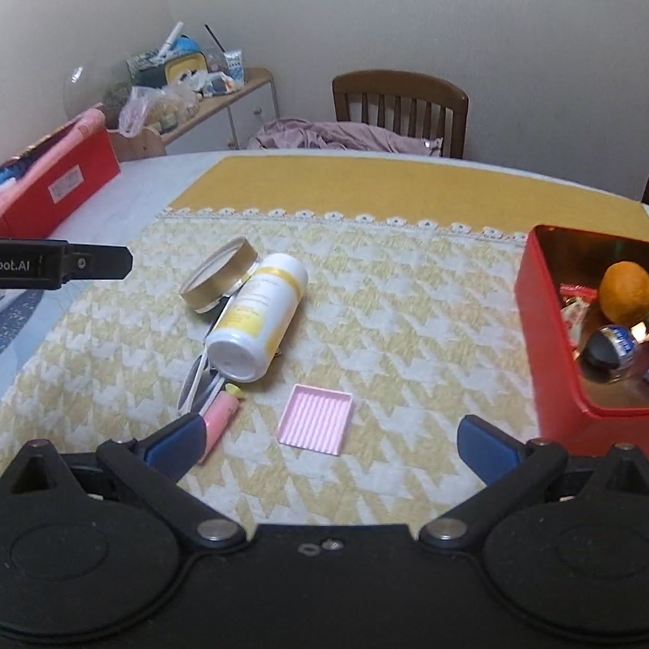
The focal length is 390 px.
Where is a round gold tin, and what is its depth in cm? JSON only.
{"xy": [220, 282], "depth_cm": 29.7}
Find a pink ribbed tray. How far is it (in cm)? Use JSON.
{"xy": [316, 418], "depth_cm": 25.4}
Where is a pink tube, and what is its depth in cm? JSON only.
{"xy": [218, 421], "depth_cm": 24.6}
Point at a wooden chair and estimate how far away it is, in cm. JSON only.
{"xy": [400, 102], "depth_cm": 99.1}
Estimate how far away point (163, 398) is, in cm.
27.7
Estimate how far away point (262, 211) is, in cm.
44.8
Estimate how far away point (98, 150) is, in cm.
57.6
